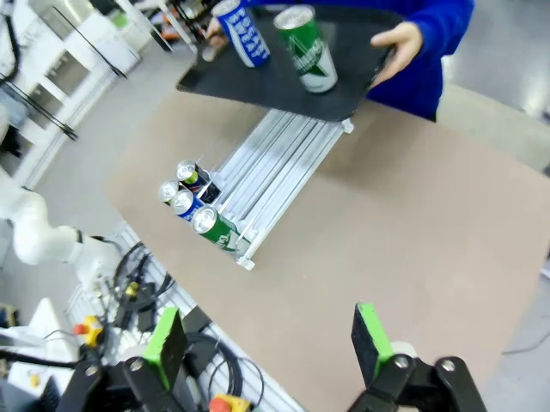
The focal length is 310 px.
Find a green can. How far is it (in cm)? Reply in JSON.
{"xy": [220, 231], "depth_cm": 52.8}
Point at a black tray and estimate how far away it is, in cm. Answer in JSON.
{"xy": [271, 85], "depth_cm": 53.0}
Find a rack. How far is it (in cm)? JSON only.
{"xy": [260, 178], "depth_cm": 68.7}
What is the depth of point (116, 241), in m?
1.02
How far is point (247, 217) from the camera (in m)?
0.65
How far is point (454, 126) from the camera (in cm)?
150.8
